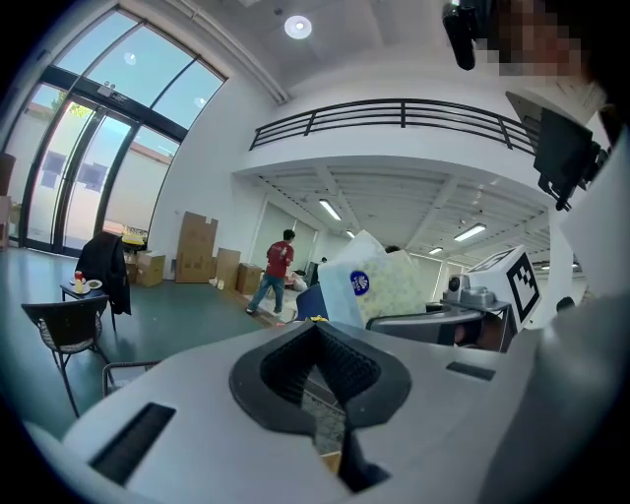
Along the viewing direction, how far away is the spot at (x=235, y=247) in feet? About 11.1 feet.
Tell me the distance from the viewpoint to the spot at (x=284, y=116). [feet] About 9.3 feet.
Need to know the nearer one: the spot at (x=352, y=218) or the spot at (x=233, y=125). The spot at (x=233, y=125).
What's the camera's distance to the spot at (x=415, y=238) in feet? About 13.7 feet.
From the camera, how far is the spot at (x=210, y=258) in feet? About 8.6 feet.
What's the distance from my viewpoint to the spot at (x=249, y=185) in feet? About 10.9 feet.
